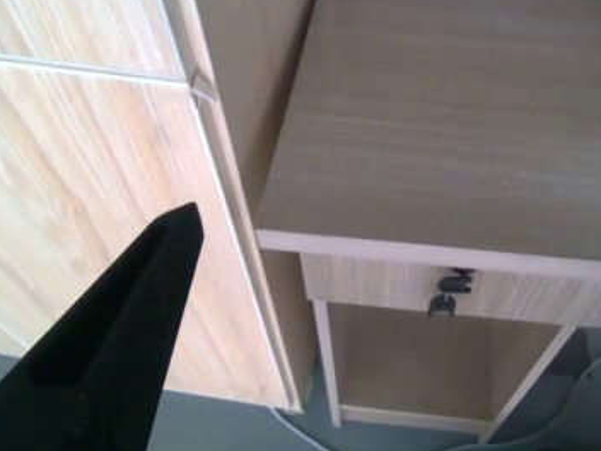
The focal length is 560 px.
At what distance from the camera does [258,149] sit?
535 millimetres

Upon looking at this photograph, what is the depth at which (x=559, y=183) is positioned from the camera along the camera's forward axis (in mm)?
466

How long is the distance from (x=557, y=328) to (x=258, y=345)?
0.387 metres

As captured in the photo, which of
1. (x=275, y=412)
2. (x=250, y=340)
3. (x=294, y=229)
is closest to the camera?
(x=294, y=229)

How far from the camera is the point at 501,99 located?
0.529 meters

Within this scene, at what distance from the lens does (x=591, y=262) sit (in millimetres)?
420

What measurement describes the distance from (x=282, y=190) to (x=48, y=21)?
202 millimetres

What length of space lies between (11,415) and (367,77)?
515 millimetres

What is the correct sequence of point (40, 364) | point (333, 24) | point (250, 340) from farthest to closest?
point (250, 340) > point (333, 24) > point (40, 364)

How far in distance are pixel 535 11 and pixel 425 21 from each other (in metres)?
0.125

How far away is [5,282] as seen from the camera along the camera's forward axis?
76.8 cm

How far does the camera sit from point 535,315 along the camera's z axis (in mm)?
534

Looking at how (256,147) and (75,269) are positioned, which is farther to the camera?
(75,269)

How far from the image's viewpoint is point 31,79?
431 millimetres

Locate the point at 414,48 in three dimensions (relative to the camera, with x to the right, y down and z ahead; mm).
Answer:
(117, -181, 579)

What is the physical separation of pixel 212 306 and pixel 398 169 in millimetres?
320

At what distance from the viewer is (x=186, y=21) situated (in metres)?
0.374

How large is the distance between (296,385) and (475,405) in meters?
0.313

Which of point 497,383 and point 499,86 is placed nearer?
point 499,86

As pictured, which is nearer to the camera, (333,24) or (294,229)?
(294,229)

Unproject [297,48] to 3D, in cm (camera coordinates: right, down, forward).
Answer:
(-0.2, -18.8, 61.5)

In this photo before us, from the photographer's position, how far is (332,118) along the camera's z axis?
52.6cm

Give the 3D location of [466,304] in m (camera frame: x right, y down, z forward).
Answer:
(0.160, 0.077, 0.532)
